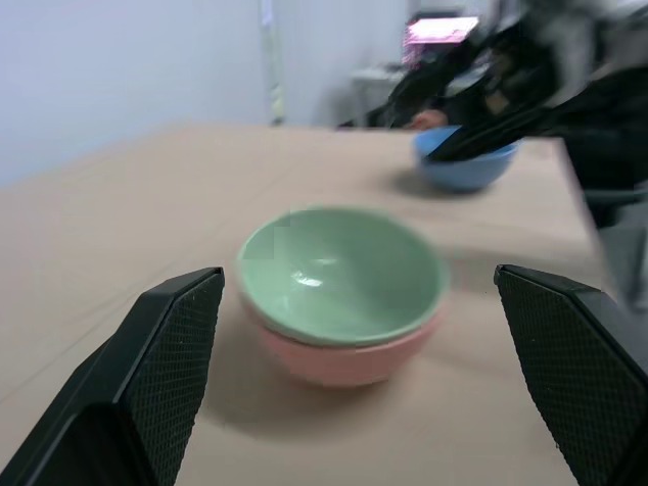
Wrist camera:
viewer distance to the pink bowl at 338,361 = 21.5 centimetres
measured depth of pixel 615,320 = 6.8 centimetres
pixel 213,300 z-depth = 9.6 centimetres
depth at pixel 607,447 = 6.3 centimetres
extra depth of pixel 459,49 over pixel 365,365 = 5.5 centimetres
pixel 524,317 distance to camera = 9.0 centimetres
